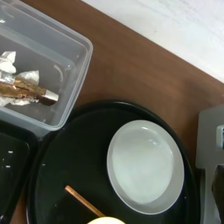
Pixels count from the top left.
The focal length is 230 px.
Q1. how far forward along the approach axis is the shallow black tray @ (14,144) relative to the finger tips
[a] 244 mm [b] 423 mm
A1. [a] 244 mm

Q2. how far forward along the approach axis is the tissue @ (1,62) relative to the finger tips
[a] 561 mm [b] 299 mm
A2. [b] 299 mm

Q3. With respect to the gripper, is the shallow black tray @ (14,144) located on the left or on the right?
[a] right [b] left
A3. [b] left

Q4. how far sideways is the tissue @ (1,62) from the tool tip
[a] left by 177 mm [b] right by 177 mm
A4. [a] left by 177 mm

